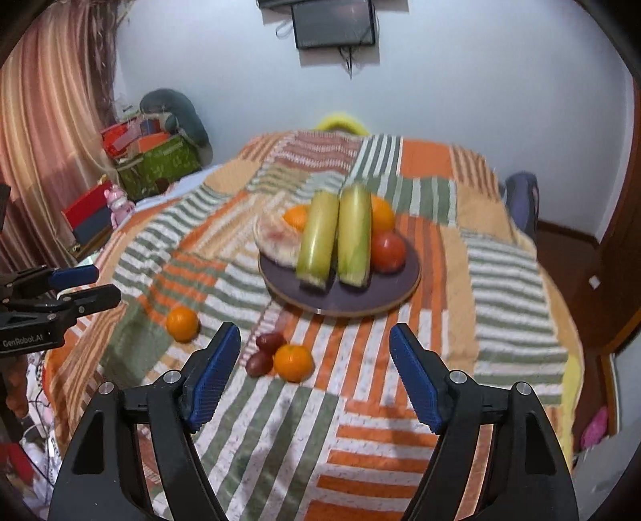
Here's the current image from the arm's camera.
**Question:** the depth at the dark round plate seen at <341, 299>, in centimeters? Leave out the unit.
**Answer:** 25.4

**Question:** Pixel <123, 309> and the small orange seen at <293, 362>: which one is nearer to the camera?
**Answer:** small orange seen at <293, 362>

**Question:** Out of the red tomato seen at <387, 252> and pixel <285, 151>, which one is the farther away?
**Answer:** pixel <285, 151>

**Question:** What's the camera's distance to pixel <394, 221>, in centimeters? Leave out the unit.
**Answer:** 30.0

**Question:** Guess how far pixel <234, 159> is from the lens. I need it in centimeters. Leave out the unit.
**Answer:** 53.5

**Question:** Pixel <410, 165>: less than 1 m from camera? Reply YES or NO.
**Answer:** YES

